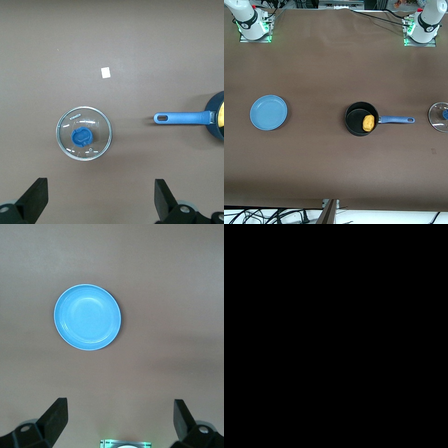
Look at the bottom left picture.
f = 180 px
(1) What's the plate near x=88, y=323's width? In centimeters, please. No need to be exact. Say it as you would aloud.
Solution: twenty centimetres
